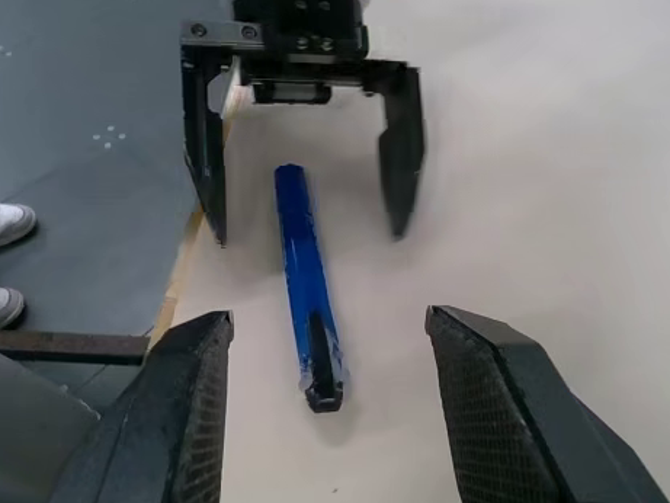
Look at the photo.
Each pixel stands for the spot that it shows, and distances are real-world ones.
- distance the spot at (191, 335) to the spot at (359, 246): 17.1 centimeters
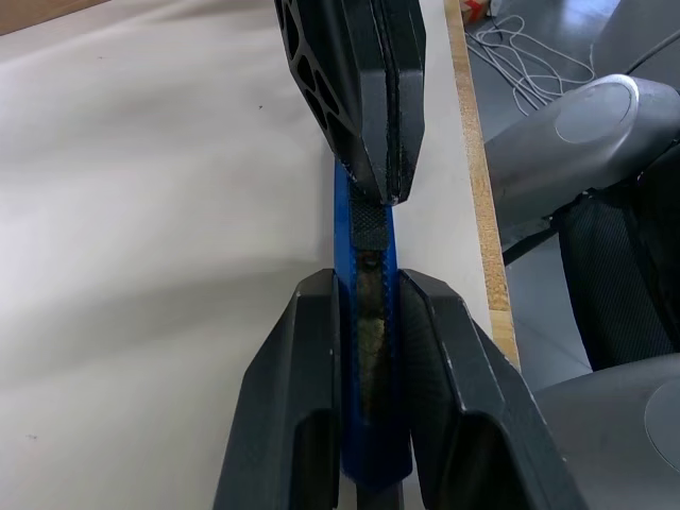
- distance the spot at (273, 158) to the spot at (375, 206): 4.3 centimeters
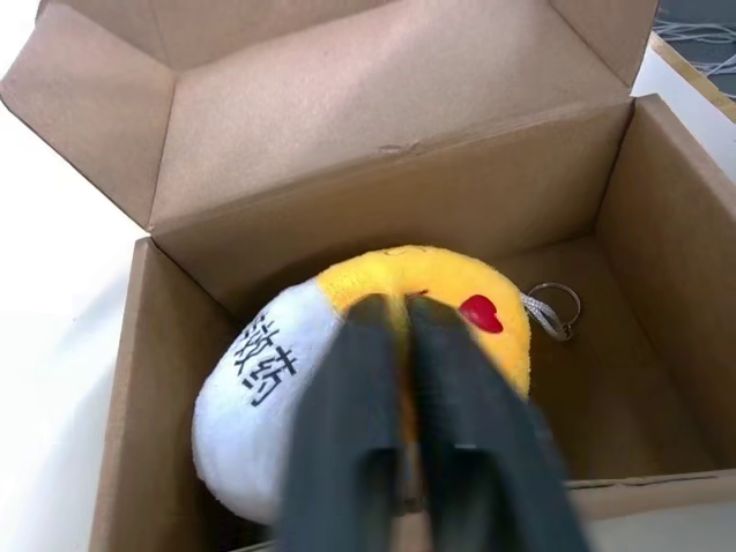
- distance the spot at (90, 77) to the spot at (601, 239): 18.8 centimeters
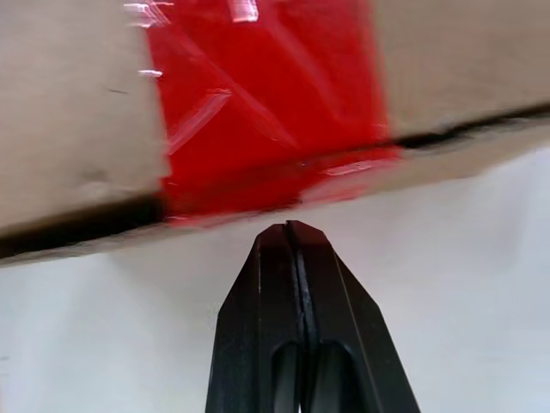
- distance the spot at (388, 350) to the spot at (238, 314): 2.8 centimeters
